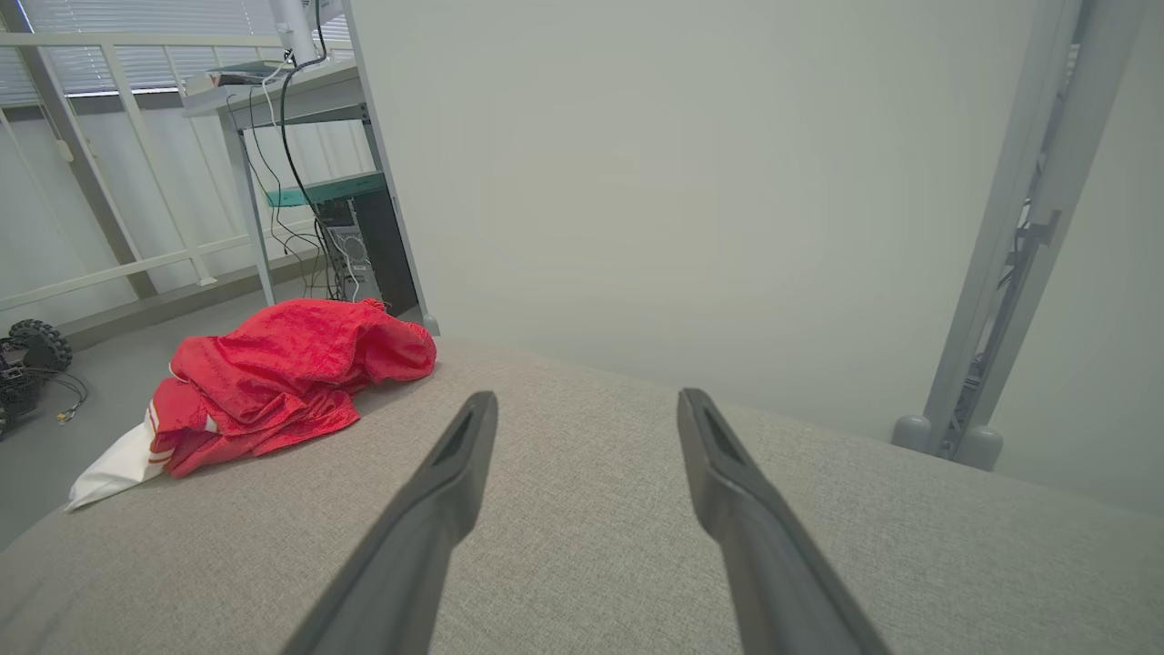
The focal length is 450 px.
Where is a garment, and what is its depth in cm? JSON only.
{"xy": [282, 382], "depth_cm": 39.4}
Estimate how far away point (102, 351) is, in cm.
164.3
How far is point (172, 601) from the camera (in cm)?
27.1
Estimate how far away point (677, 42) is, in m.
0.550
